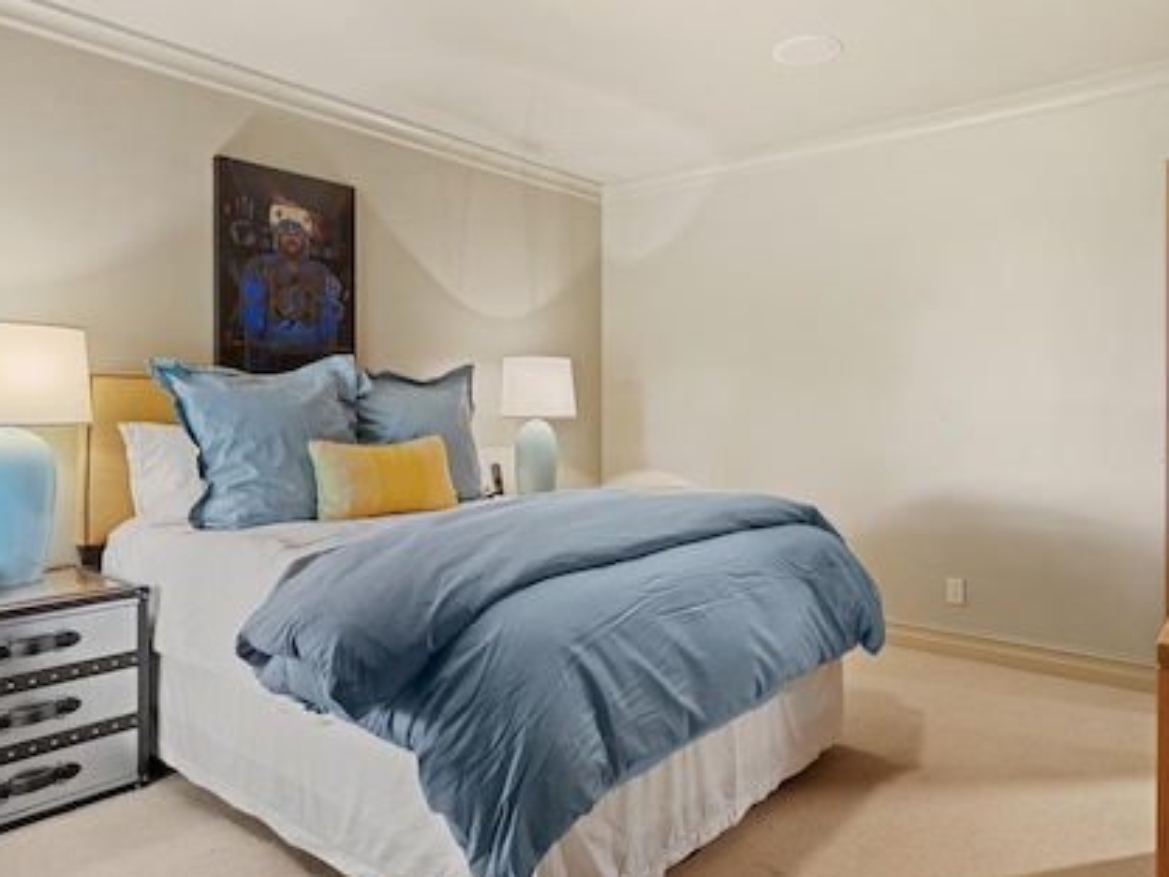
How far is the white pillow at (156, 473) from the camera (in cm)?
285.5
